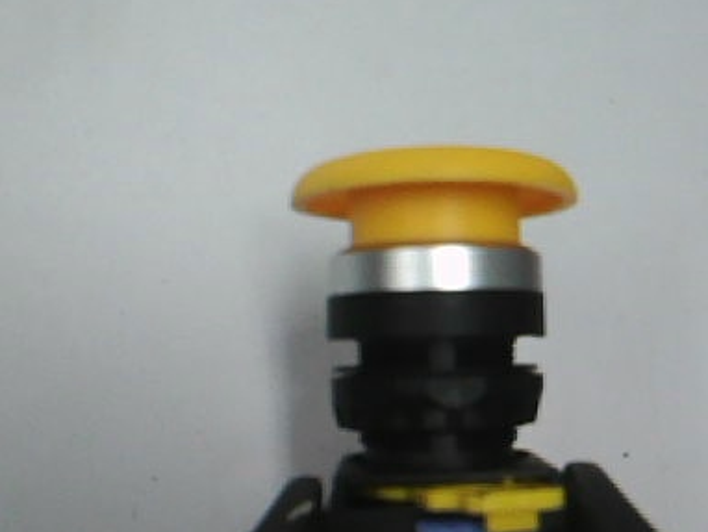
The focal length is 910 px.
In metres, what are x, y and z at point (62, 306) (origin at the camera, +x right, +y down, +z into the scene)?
(-0.051, 0.007, 0.168)

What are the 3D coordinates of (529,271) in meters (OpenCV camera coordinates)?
(0.021, 0.001, 0.108)

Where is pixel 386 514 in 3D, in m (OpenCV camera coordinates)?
(0.003, 0.026, 0.096)

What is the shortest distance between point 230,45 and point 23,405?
7.6 cm

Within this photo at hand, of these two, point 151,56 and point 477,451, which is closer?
point 477,451

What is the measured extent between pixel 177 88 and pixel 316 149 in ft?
0.092

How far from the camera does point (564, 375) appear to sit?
0.625ft

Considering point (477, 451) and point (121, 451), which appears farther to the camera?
point (121, 451)

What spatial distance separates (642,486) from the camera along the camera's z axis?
0.632 feet

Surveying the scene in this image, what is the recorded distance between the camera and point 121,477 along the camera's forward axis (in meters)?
0.168

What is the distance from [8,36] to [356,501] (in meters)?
0.113

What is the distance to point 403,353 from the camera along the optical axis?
4.14 inches

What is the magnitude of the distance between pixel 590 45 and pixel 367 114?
53mm

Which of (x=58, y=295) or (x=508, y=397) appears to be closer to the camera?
(x=508, y=397)

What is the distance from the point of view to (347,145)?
183 millimetres

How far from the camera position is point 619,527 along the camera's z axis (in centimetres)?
9.4

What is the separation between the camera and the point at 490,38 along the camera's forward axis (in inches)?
7.53

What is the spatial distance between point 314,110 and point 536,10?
0.054 meters

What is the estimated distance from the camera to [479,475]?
0.339 ft

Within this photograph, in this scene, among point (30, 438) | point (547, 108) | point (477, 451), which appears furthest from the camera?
point (547, 108)

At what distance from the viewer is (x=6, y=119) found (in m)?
0.169

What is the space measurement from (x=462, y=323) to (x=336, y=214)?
1.01 inches

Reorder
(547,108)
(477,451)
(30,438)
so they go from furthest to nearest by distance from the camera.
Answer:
(547,108) → (30,438) → (477,451)
